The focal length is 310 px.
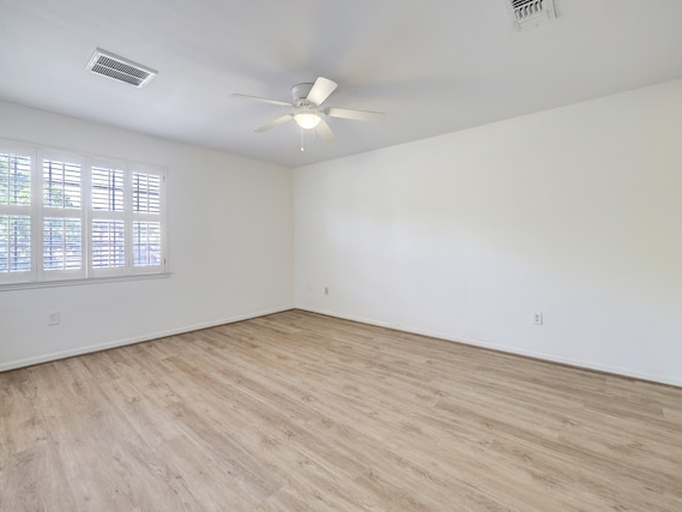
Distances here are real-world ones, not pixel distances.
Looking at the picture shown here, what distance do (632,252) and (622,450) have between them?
175cm

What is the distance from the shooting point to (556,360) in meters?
3.09

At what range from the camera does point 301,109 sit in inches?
99.6

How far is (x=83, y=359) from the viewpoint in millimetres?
3225

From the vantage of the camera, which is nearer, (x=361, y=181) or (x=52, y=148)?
(x=52, y=148)

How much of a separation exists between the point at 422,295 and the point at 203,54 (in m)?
3.38

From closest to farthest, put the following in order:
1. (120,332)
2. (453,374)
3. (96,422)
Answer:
(96,422)
(453,374)
(120,332)

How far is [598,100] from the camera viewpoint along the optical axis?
9.29 ft

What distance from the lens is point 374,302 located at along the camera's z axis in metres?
4.56

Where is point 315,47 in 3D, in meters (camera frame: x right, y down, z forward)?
(-0.17, -1.40, 2.07)

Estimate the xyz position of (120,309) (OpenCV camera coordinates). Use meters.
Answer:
(-2.60, 0.64, 3.64)

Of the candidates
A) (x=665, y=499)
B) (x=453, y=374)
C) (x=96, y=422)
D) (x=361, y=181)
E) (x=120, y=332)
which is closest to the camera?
(x=665, y=499)

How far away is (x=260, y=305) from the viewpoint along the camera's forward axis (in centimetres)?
513

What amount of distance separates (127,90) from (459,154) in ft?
11.2

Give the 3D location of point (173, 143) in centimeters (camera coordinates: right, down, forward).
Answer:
(-220, -148, 405)

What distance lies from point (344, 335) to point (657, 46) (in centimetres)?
380

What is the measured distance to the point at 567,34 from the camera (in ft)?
6.42

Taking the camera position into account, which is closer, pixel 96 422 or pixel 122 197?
pixel 96 422

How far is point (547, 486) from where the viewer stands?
1545mm

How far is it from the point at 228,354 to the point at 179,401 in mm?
1007

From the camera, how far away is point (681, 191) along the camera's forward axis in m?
2.53

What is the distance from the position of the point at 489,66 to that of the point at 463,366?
2.62 meters

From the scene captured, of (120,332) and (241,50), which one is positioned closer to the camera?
(241,50)
